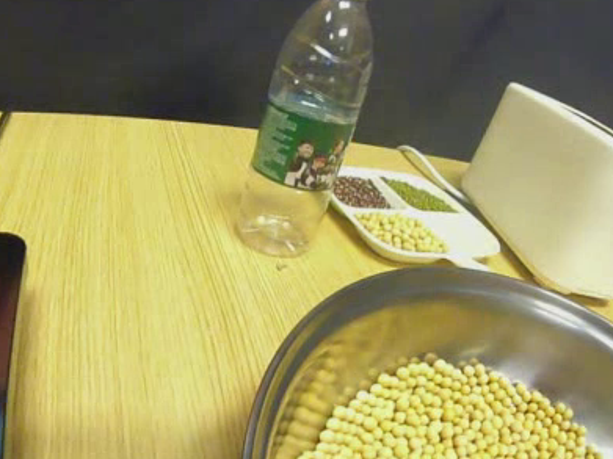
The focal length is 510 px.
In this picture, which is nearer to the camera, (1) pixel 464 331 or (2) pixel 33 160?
(1) pixel 464 331

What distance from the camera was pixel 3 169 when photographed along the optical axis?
1.245 feet

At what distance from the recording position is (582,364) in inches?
10.02

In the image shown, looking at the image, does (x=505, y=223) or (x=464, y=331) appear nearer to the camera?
(x=464, y=331)

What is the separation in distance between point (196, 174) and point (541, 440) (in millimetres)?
379

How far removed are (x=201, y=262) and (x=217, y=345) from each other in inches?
3.41

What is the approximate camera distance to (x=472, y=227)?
48.0cm

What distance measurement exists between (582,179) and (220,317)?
33.9 cm

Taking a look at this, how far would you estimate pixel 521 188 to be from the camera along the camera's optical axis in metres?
0.485

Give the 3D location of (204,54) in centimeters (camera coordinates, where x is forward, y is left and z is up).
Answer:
(61.5, 12.4, 26.5)

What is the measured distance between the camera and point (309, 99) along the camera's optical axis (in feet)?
1.010

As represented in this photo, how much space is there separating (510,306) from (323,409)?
4.85 inches

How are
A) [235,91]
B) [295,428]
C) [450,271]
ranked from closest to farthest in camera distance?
[295,428]
[450,271]
[235,91]

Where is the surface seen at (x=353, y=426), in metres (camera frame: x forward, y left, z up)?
(0.212, -0.025, -0.101)

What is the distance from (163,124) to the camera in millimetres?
564

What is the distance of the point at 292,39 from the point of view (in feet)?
0.993

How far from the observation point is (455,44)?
0.726 metres

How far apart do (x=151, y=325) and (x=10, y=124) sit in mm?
363

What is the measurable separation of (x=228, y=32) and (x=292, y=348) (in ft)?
1.852

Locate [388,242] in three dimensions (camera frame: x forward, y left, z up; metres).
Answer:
(0.399, -0.066, -0.011)

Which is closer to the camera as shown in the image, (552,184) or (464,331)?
(464,331)

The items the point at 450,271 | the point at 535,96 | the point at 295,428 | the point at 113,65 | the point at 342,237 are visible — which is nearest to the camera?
the point at 295,428

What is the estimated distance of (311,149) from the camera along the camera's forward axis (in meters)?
0.323
